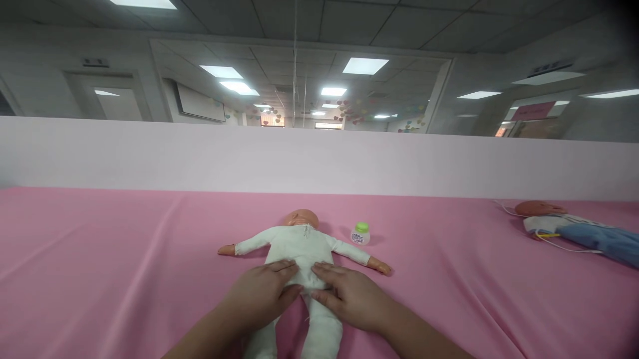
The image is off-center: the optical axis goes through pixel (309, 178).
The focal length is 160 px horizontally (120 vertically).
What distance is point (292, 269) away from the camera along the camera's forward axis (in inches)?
13.09

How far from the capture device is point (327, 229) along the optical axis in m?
0.599

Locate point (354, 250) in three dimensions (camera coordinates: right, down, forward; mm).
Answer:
(128, 269, 450)

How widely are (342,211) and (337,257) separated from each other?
30.2 centimetres

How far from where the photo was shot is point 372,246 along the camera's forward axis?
51.5 centimetres

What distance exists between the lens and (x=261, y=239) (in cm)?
44.1

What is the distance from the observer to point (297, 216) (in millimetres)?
525

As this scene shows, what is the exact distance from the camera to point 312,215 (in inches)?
21.76

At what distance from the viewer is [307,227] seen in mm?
473

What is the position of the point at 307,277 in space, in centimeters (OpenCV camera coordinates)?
(-0.2, 27.5, 33.5)

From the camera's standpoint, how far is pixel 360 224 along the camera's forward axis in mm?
499

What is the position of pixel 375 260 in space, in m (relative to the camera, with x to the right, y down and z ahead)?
(0.180, 0.290, 0.429)

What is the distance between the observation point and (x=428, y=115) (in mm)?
2470
